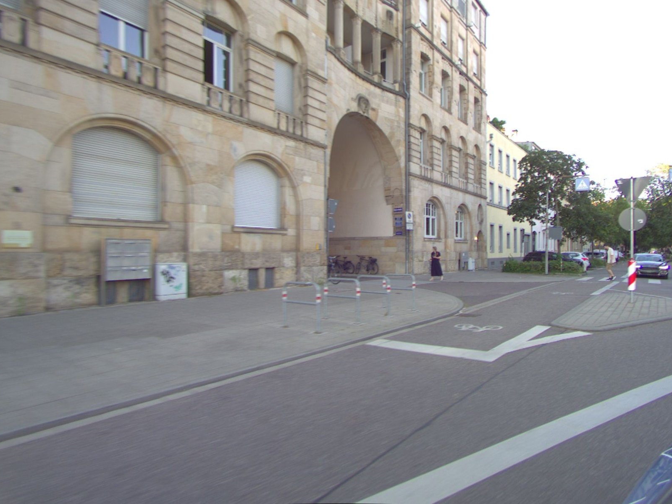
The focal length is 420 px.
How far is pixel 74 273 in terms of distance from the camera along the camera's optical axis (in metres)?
9.88

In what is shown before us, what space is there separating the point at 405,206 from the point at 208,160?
1281 centimetres

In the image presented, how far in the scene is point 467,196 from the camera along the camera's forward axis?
97.0ft

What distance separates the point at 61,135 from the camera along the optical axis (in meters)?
9.63

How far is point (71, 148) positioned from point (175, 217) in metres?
3.02

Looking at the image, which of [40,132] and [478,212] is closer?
[40,132]

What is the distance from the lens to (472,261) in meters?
30.0

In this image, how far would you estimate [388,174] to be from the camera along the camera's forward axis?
23173mm

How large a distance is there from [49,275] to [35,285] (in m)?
0.42

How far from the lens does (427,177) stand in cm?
2440

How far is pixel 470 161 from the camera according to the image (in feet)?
98.4

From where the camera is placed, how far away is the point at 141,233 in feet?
36.8

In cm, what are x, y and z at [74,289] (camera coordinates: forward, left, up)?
(987, 614, -84)

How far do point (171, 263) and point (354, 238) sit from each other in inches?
582

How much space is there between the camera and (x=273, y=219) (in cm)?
1540

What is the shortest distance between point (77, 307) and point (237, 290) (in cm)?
477

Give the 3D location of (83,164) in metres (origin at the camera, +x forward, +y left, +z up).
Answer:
(10.35, 6.22, 2.08)

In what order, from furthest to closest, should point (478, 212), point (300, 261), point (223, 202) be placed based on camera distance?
1. point (478, 212)
2. point (300, 261)
3. point (223, 202)

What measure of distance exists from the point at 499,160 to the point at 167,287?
32.4 m

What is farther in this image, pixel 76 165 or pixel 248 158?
pixel 248 158

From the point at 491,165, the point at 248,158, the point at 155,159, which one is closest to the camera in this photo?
the point at 155,159

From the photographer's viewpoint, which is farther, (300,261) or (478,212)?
(478,212)

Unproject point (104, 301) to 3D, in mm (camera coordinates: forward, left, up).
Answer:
(10232, 5627, -1157)
